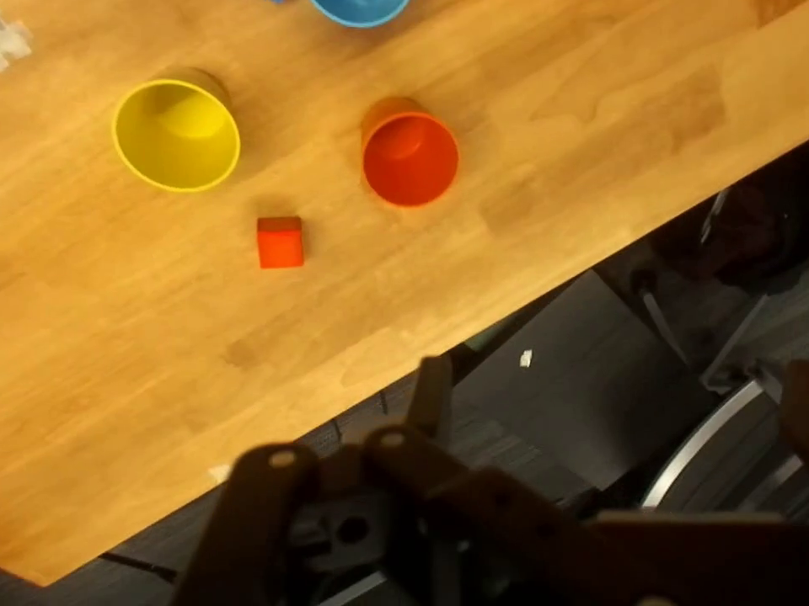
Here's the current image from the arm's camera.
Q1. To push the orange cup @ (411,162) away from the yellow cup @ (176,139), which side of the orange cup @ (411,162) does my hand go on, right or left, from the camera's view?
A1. Left.

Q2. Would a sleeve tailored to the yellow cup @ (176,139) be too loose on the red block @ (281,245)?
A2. Yes.

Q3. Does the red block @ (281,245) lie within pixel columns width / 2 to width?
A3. No.

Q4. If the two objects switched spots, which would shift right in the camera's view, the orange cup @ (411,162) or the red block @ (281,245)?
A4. The red block.

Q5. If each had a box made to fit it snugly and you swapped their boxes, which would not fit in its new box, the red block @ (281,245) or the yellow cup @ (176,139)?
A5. The yellow cup.

